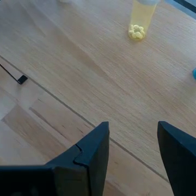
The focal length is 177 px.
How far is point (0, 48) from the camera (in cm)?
19.6
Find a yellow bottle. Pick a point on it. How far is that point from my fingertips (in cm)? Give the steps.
Where the fingertips would meet: pixel (136, 128), depth: about 10.9 cm
Yellow bottle: pixel (137, 21), depth: about 19.5 cm
Ahead = object depth - fingertip depth = 19.5 - 10.9 = 8.6 cm
Right of the fingertips: about 1.0 cm
Down from the fingertips: about -10.4 cm
Straight-line distance = sqrt(ahead^2 + right^2 + down^2) = sqrt(8.6^2 + 1.0^2 + (-10.4)^2) = 13.5 cm
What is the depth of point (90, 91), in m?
0.19
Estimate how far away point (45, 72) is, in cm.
19.1
